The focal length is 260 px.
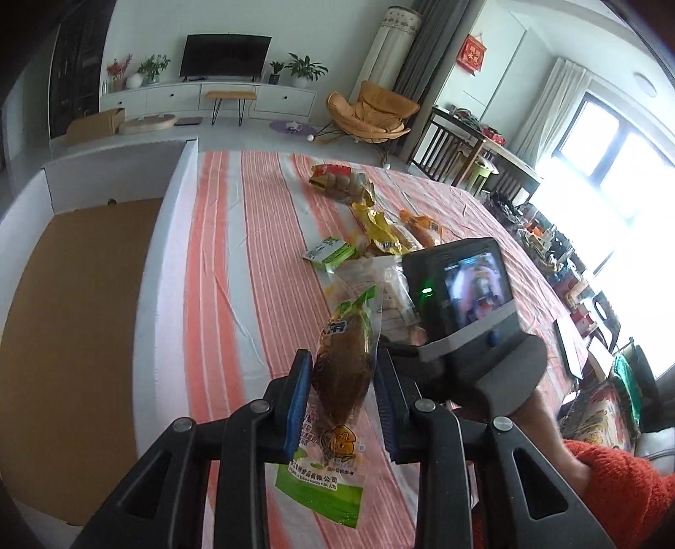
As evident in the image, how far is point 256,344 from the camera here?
249 mm

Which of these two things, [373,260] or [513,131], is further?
[513,131]

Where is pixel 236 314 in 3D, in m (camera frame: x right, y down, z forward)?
(-0.114, 0.027, 0.262)

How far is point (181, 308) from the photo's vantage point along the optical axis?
0.759ft

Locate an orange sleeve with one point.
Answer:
(612, 486)

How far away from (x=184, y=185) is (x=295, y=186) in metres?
0.260

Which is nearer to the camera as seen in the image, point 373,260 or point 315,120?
point 373,260

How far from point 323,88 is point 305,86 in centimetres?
21.9

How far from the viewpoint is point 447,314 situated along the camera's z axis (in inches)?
5.63

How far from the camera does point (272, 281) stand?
306 millimetres

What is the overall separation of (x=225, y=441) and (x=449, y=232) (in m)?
0.595

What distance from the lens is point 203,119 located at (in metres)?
1.957

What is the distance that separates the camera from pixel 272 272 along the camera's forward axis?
1.035ft

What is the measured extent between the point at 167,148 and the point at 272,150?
182.0 centimetres

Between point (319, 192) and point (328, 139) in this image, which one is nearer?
point (319, 192)

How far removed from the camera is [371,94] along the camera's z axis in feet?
6.725

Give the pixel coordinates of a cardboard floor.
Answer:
(105, 281)

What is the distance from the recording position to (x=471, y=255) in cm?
15.2

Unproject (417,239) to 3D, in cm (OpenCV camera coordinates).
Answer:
(13.7, -9.0, 45.5)
